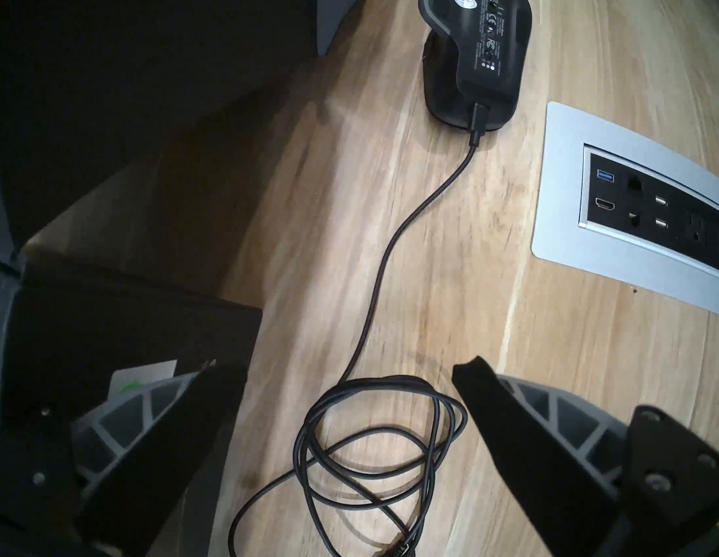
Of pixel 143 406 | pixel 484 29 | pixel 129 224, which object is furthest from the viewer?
pixel 129 224

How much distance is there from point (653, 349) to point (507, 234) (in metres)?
0.132

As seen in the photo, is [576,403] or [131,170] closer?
[576,403]

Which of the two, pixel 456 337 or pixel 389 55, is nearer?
pixel 456 337

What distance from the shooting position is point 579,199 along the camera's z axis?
0.671ft

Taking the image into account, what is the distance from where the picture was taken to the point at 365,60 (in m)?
0.223

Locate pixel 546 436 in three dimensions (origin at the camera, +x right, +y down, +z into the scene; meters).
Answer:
(0.041, 0.035, 0.065)

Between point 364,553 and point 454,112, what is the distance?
28.2 centimetres

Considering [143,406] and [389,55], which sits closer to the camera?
[143,406]

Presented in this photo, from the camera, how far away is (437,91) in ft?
0.624

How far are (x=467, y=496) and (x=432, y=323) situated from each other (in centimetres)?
11.0

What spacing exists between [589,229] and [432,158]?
0.383 ft

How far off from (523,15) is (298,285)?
23.1cm

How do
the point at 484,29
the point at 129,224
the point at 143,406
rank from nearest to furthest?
the point at 143,406 < the point at 484,29 < the point at 129,224

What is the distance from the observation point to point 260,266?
8.03 inches

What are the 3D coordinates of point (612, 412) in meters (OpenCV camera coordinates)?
(0.166, 0.087, 0.185)

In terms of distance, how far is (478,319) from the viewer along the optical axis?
0.643 ft

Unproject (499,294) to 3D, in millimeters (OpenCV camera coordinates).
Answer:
(88, 9, 198)

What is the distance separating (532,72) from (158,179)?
289 millimetres

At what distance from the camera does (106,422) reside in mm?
61

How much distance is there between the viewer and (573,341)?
0.193 m

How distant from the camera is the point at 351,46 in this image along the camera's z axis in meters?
0.226

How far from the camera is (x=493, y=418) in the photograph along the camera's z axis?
3.33 inches
